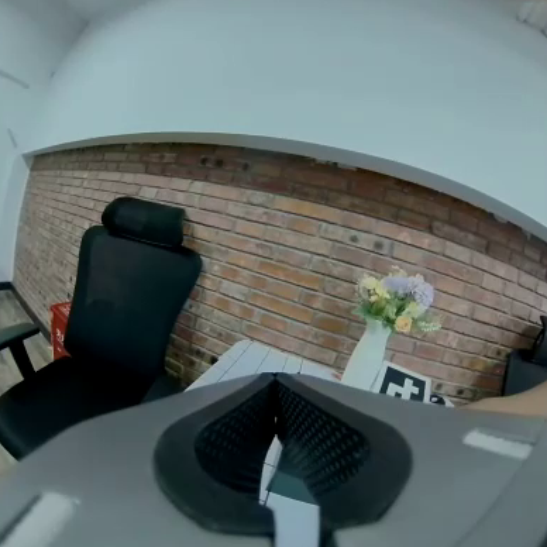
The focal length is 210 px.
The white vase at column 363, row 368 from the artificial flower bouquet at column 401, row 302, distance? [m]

0.219 m

